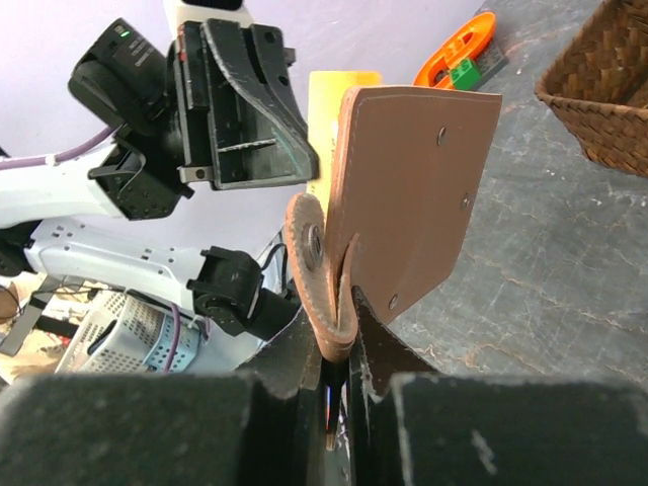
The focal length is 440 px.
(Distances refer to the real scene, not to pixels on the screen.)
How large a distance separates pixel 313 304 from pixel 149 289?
47.6 cm

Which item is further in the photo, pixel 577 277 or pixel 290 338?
pixel 577 277

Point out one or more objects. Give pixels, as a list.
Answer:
- yellow card [330,112]

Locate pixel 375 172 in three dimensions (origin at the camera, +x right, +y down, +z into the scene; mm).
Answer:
(16, -22, 135)

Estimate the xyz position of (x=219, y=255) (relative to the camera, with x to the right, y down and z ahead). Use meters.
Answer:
(-0.128, 0.016, 0.543)

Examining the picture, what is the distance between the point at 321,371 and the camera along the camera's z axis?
8.1 cm

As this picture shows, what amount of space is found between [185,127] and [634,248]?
29.6 cm

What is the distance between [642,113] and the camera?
227 millimetres

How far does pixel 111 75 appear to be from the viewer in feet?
1.021

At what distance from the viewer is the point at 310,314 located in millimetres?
97

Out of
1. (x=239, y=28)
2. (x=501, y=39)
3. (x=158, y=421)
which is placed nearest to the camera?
(x=158, y=421)

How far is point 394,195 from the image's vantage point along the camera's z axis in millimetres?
151

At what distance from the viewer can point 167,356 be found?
0.861 meters

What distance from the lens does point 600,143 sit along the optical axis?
0.969ft

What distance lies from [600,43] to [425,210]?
0.818 ft

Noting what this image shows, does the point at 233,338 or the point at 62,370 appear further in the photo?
the point at 62,370

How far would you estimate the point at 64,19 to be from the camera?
652 millimetres

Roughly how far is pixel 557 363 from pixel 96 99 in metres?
0.364
